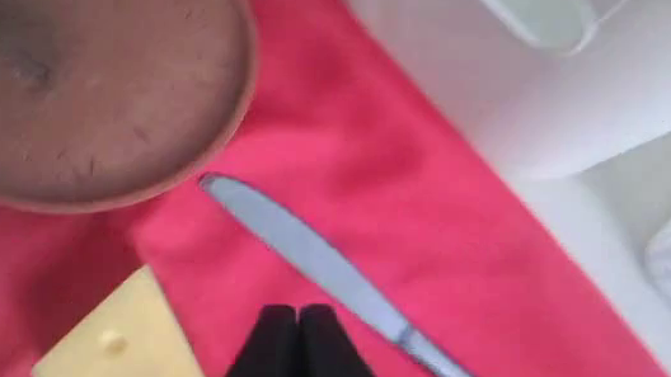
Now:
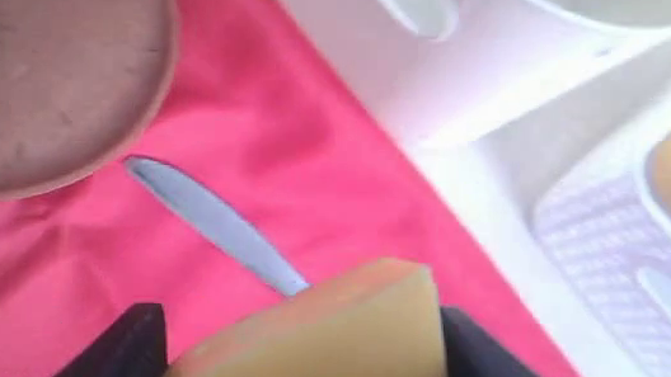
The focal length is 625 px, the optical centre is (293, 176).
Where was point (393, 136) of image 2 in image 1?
[490, 161]
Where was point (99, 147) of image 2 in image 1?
[176, 164]
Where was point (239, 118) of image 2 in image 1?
[323, 138]
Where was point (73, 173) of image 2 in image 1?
[148, 189]
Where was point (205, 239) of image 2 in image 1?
[288, 268]
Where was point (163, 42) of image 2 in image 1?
[244, 57]
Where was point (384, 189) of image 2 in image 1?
[484, 218]
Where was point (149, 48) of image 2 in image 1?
[229, 63]
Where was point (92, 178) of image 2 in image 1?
[168, 194]
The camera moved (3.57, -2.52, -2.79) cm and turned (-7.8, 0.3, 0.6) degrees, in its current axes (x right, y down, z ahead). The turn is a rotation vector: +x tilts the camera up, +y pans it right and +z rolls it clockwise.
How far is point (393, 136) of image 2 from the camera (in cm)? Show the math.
Match in image 1: (490, 161)
Lens distortion: small
Corrected for the turn = (490, 161) rotated by (7.8, -0.3, -0.6) degrees = (488, 73)
Disparity in x = 488 - 393 = 95 px
Pixels from centre = 488 - 293 = 195 px
Depth = (focal length · move right - pixels from centre · move ahead) / disparity = (625 · 3.57 - 195 · (-2.79)) / 95 = (2231.25 - (-544.05)) / 95 = 2775.3 / 95 = 29.2 cm
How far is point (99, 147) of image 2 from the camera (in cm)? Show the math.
Match in image 1: (176, 164)
Lens distortion: small
Corrected for the turn = (176, 164) rotated by (7.8, -0.3, -0.6) degrees = (171, 79)
Disparity in x = 171 - 99 = 72 px
Pixels from centre = 171 - 293 = -122 px
Depth = (focal length · move right - pixels from centre · move ahead) / disparity = (625 · 3.57 - (-122) · (-2.79)) / 72 = (2231.25 - 340.38) / 72 = 1890.87 / 72 = 26.3 cm
